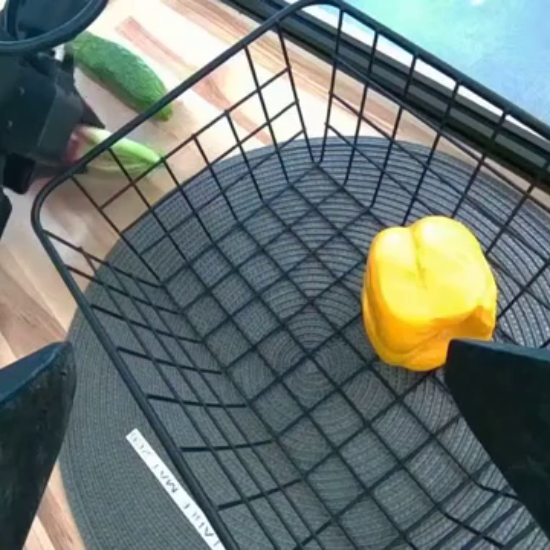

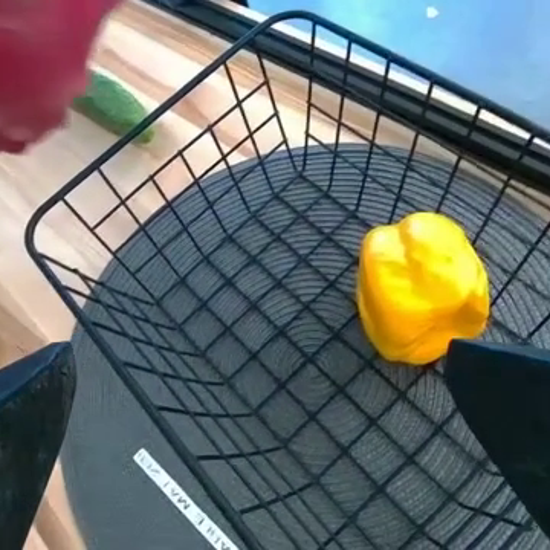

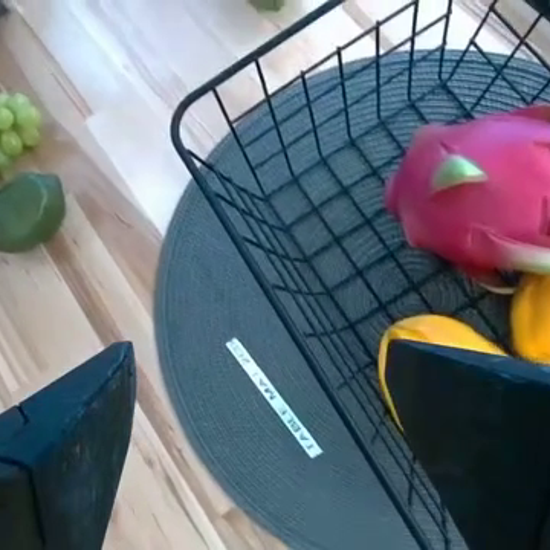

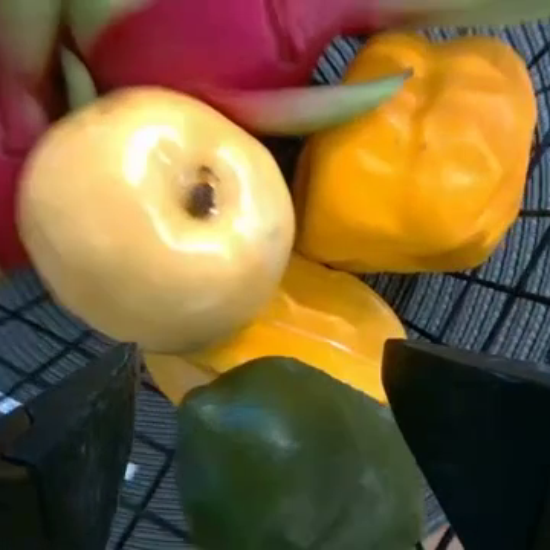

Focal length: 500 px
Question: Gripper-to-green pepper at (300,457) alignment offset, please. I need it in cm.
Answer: right 0.8cm and down 2.2cm

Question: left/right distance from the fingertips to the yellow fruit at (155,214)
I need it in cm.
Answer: left 2.6cm

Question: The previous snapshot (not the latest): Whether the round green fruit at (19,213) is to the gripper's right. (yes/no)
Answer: no

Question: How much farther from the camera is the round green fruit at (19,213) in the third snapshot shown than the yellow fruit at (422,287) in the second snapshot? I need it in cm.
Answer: 11.3cm

